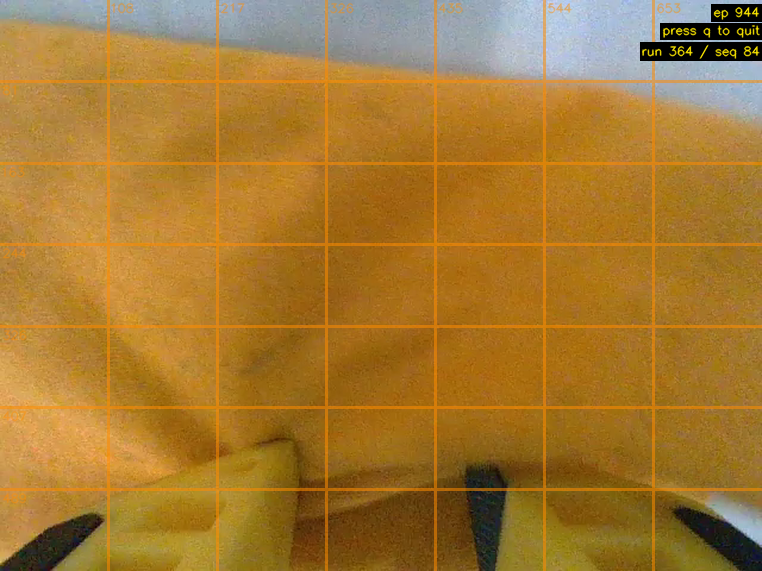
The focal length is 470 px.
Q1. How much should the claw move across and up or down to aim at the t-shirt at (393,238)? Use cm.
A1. Right 0.1 cm / up 4.5 cm.

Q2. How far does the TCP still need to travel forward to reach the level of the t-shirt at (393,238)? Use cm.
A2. 0.5 cm.

